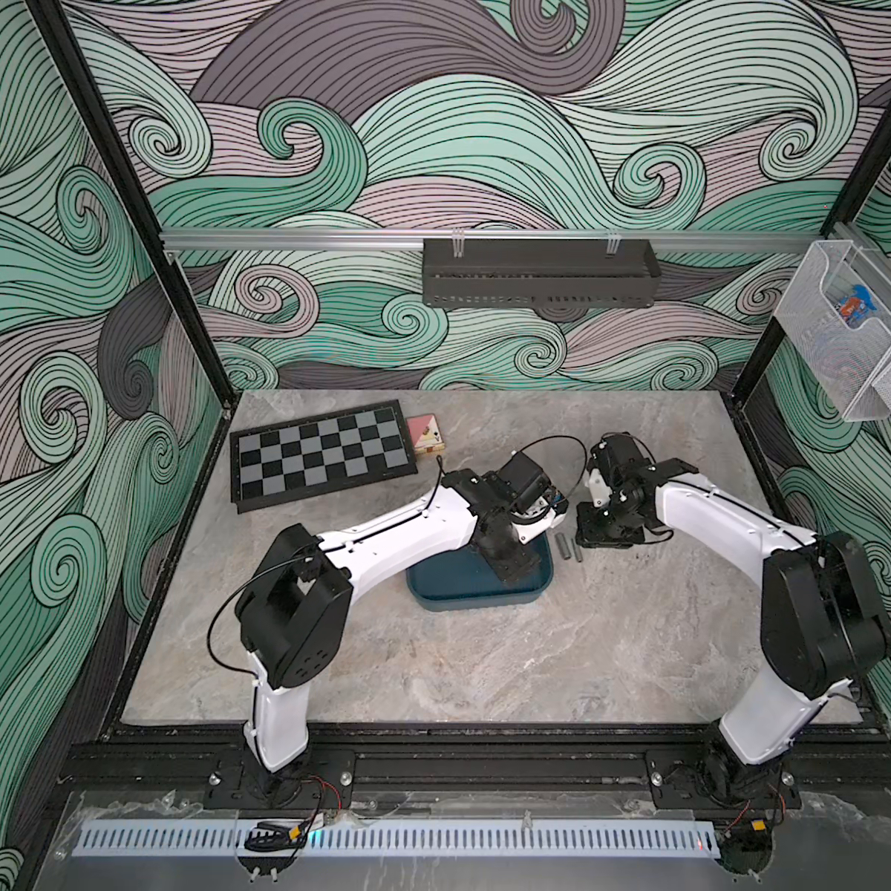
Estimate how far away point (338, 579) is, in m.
0.48
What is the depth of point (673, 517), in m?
0.64
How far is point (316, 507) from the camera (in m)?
1.05
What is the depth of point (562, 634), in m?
0.89
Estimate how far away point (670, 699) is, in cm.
82.2
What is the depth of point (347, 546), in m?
0.51
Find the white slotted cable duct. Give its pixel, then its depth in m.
(537, 836), 0.708 m
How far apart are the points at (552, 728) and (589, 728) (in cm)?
5.6
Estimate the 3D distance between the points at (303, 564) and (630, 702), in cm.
57.5
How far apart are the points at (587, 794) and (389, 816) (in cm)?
27.0
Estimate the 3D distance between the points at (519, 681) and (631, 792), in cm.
20.4
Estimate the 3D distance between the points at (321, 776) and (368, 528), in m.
0.44
